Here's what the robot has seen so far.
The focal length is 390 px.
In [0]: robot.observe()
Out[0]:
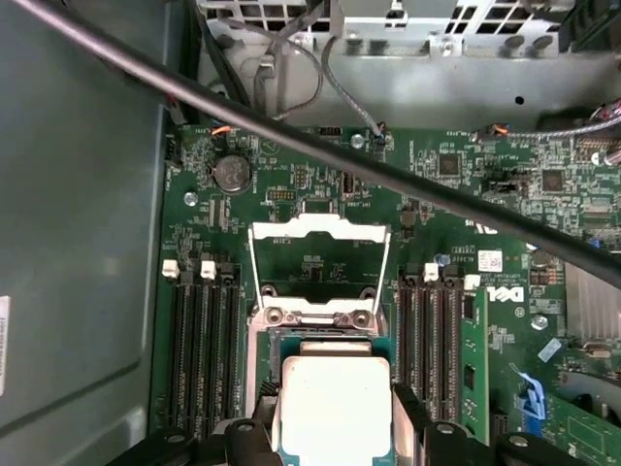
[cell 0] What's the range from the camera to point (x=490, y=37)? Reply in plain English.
Close to 23.2 cm.

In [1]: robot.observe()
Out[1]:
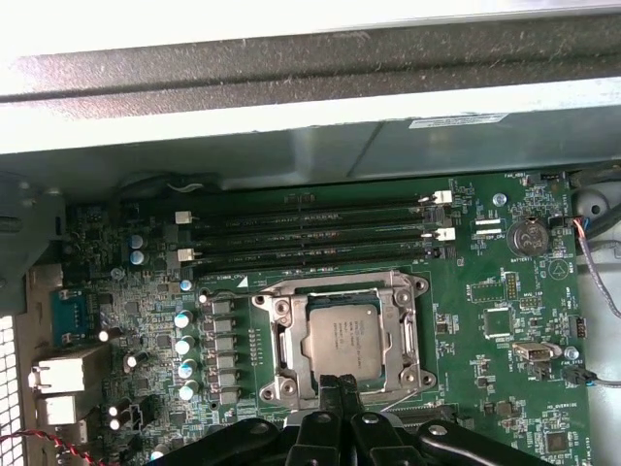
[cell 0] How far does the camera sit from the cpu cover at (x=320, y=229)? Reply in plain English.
16.4 cm.

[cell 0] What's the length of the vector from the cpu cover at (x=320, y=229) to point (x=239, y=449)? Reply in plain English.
Roughly 9.3 cm.

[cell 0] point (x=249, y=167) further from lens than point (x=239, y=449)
Yep.

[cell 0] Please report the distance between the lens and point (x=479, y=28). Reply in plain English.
Depth: 22.6 cm.

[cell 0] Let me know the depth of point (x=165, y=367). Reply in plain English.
21.0 cm from the camera.

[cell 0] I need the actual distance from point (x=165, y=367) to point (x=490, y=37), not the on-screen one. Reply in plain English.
Around 27.3 cm.

